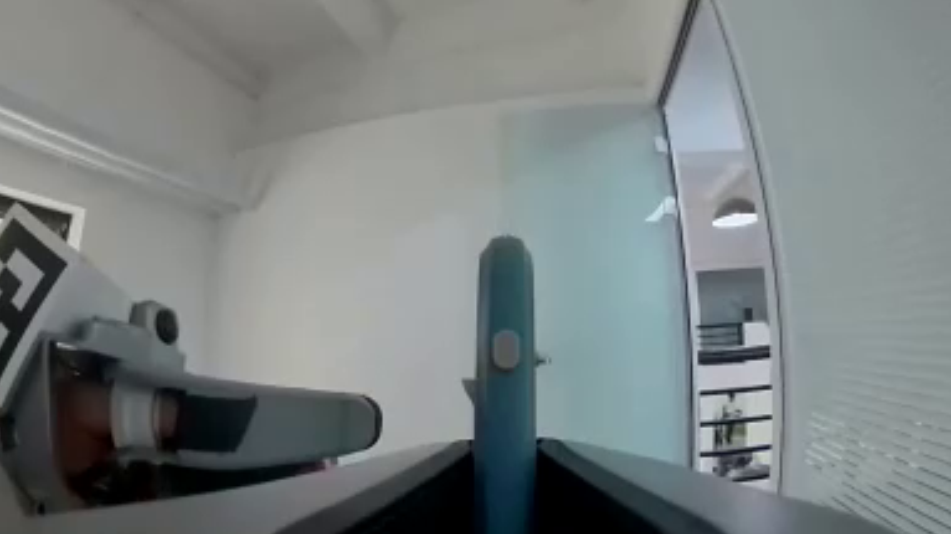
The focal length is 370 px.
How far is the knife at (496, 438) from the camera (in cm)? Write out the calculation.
Real size: about 1.6 cm
Edges: (474, 438), (534, 440)
Size in pixels = sqrt((534 - 474)^2 + (440 - 438)^2) = 60 px
Depth = focal length * real size / size in pixels = 370 * 1.6 / 60 = 9.9 cm
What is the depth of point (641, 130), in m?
1.975
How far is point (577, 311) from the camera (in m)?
1.851
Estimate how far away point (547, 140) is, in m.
2.047
